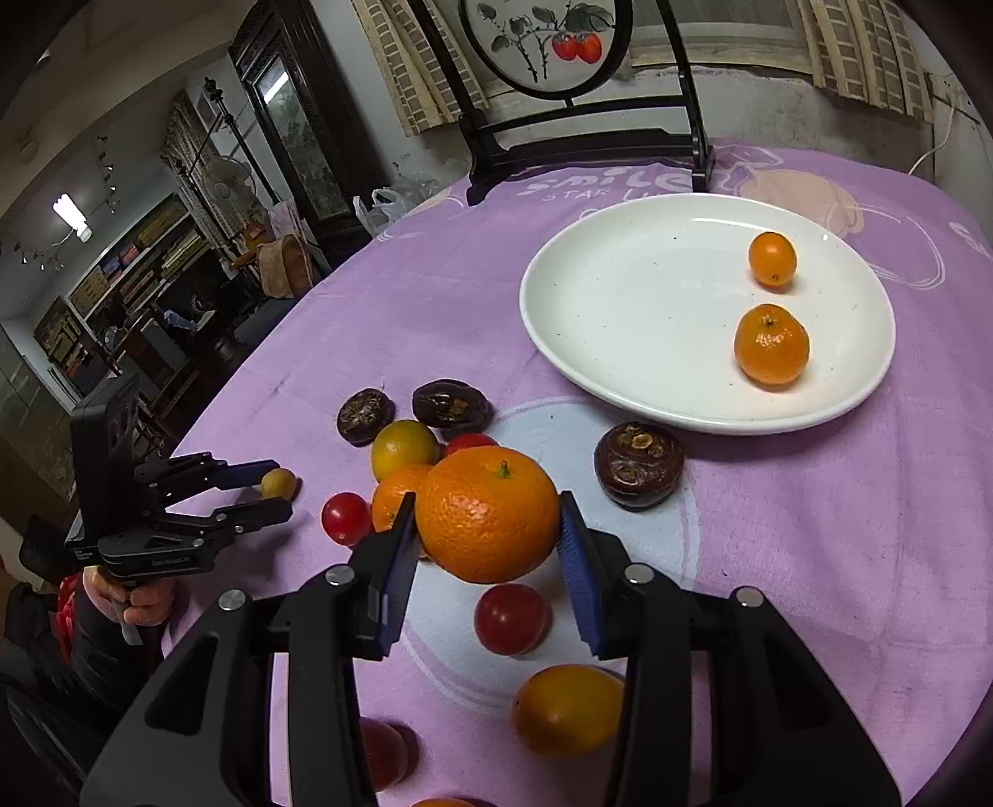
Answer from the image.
Distance to the camera of the orange at 488,503, compared with the white oval plate at 636,301: closer.
From the wrinkled dark fruit at 636,460, the spot where the orange at 488,503 is lies, in the camera's frame, 6 centimeters to the left, 0 centimeters down and 6 centimeters back.
Answer: to be horizontally centred in the photo, the red tomato at 346,519 moves right.
Left/right direction to push the white oval plate at 636,301 to the red tomato at 346,519: left.
Pushing the orange at 488,503 to the red tomato at 346,519 moves it, in depth from the camera, farther
